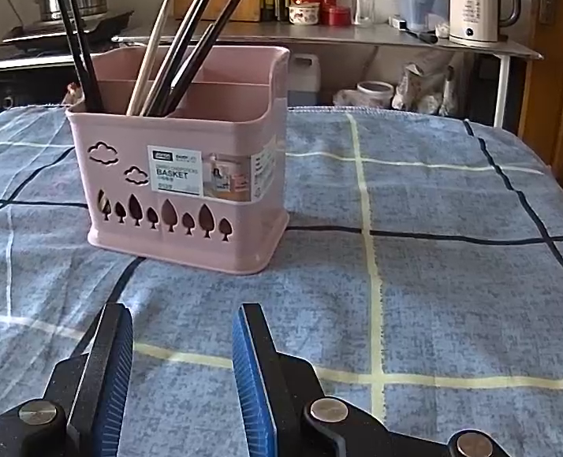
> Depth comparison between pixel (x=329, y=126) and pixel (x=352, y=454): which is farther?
pixel (x=329, y=126)
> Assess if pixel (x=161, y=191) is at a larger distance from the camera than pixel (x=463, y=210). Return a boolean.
false
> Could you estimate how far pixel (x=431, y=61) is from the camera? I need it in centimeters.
140.5 cm
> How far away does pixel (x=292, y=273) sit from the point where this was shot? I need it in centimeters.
32.9 cm
